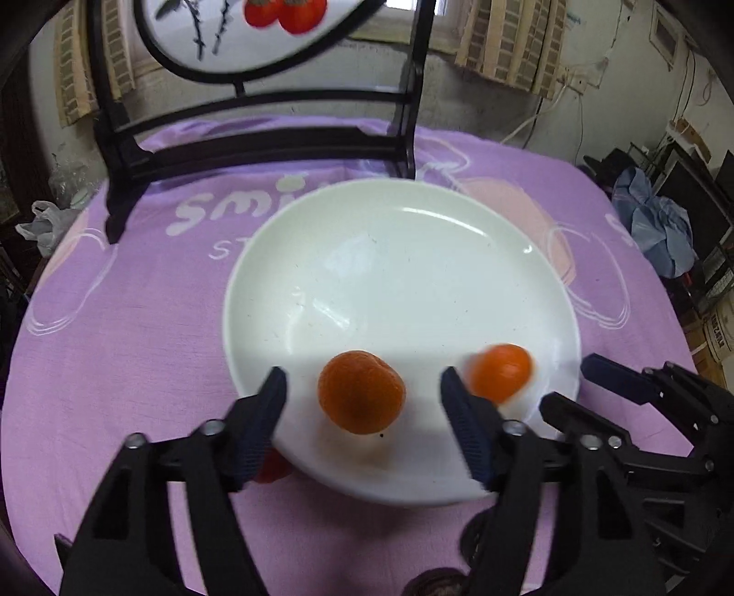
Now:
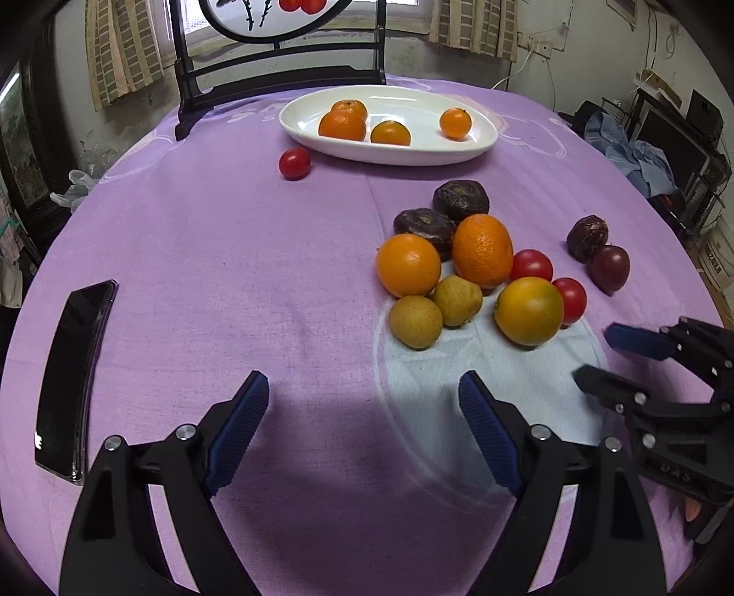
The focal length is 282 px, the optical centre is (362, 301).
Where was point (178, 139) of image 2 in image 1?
[110, 241]
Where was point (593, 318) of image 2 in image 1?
out of view
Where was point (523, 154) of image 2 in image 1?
[590, 341]
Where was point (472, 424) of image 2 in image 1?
on the gripper
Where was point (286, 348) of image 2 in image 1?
out of view
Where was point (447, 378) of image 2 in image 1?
out of view
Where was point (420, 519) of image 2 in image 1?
out of view
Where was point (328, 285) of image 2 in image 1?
out of view
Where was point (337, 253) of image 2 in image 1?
out of view
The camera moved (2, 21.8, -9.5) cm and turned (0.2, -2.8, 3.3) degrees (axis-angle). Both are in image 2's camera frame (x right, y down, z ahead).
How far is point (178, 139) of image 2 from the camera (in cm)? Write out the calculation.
Match in image 1: (110, 241)
Lens distortion: too large to triangulate
Depth ≈ 33.7 cm
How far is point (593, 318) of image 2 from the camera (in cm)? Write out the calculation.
Match in image 1: out of view, so can't triangulate
Depth ≈ 15.4 cm
